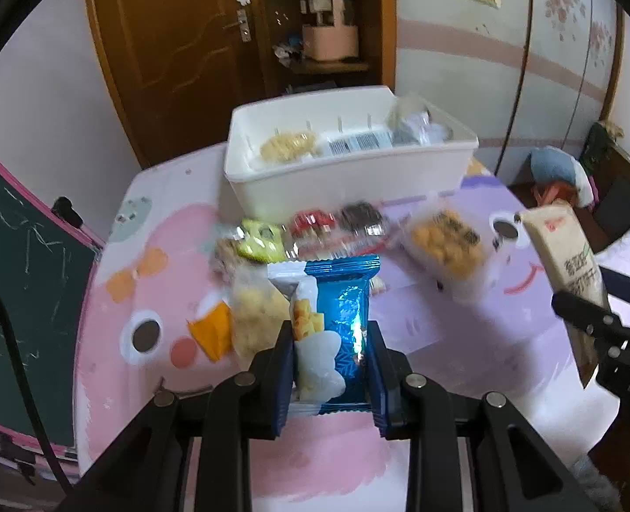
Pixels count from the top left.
Input: Find the distance between the orange cracker pack near <448, 245> and the camera. Give it in cm.
Output: 23.6 centimeters.
Input: From where the camera stands, is the white bin near <349, 179> or the blue snack packet near <336, 311> closer?
Output: The blue snack packet.
Input: Quick one: depth of the yellow packet near <261, 238>? Give it in cm.
Output: 26.2 centimeters.
